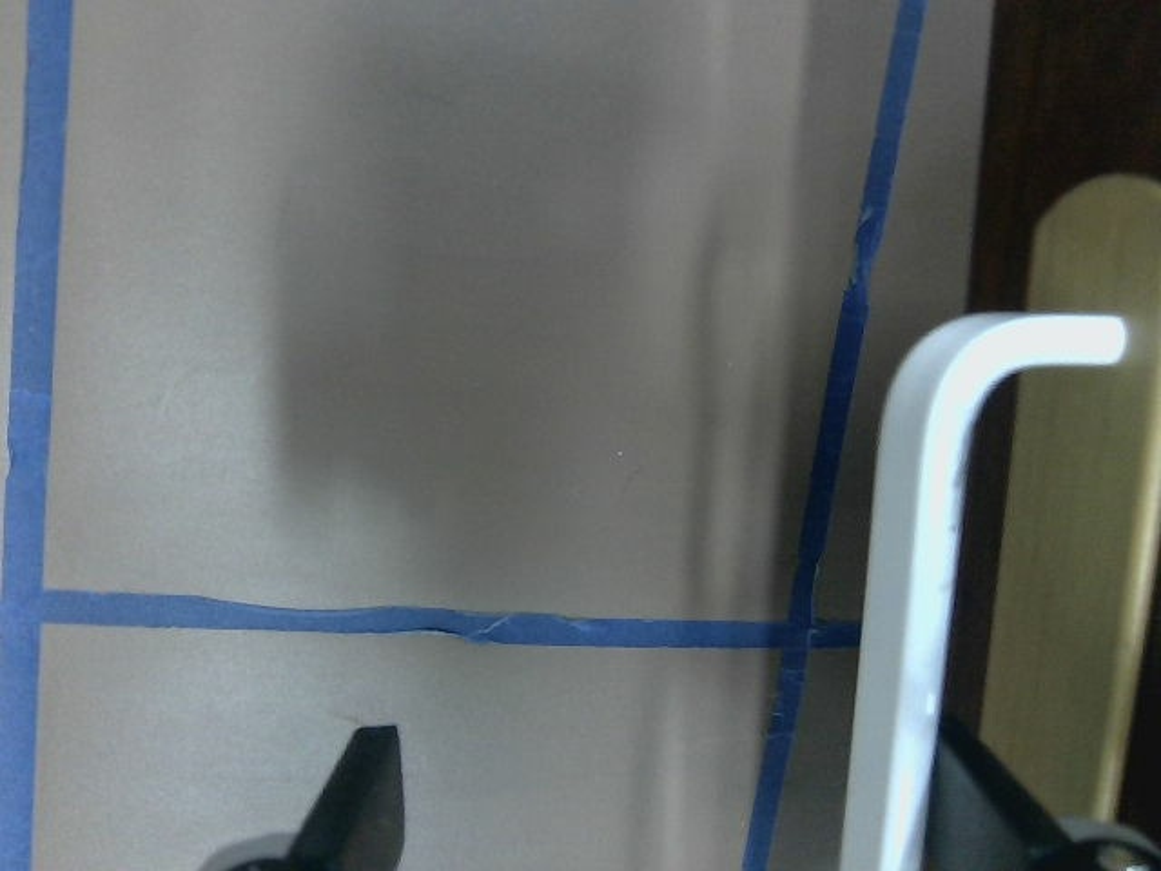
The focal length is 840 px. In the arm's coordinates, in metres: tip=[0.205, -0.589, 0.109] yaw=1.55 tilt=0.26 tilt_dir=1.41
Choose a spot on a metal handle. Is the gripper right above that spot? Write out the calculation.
Metal handle: pixel (926, 597)
Spot straight below the gripper: (530, 563)
Offset right in the picture: about 0.049 m
Offset up in the picture: about 0.027 m, ignoring height (the point only appears below the landing spot because of the viewpoint)
Picture right, in the arm's axes = (cos(yaw), sin(yaw)) = (cos(1.55), sin(1.55)) = (0.021, 1.000)
Picture up, in the arm's axes = (-sin(yaw), cos(yaw)) = (-1.000, 0.021)
Move = offset right * picture right + offset up * picture up = 0.049 * (0.021, 1.000) + 0.027 * (-1.000, 0.021) = (-0.026, 0.050) m
New position = tip + move = (0.205, -0.589) + (-0.026, 0.050) = (0.179, -0.539) m
Distance to move = sqrt((-0.026)^2 + 0.050^2) = 0.056 m
Lined up (within 0.02 m)? 0.056 >= 0.02, so no
